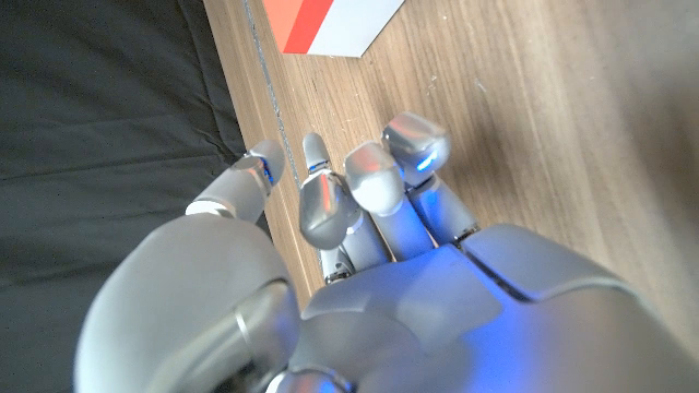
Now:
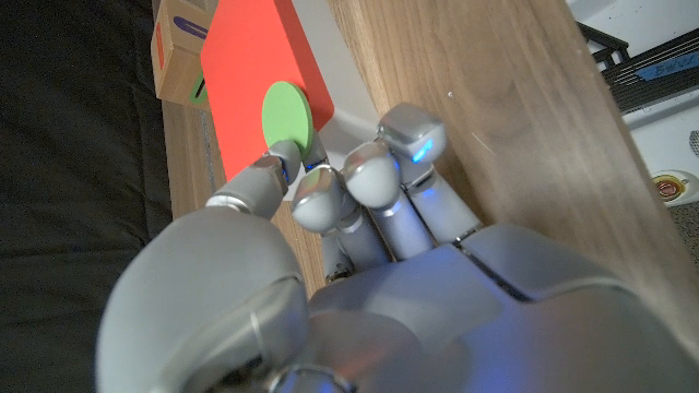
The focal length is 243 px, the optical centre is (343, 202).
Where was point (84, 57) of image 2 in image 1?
out of view
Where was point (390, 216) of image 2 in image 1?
moved
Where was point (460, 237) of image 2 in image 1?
on the gripper
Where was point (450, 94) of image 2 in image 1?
out of view
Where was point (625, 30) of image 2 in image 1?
out of view
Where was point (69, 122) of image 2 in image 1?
[133, 37]
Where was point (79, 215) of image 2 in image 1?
[166, 127]
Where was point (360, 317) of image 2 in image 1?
moved
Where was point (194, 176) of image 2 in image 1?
[248, 71]
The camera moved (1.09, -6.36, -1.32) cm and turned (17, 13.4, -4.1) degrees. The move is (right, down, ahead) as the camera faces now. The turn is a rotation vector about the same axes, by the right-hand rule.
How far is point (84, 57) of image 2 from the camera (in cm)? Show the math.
Match in image 1: out of view, so can't triangulate
Depth by eye ≈ 55.6 cm
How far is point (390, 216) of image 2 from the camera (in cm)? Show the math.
Match in image 1: it moved, so can't triangulate
Depth by eye ≈ 9.1 cm
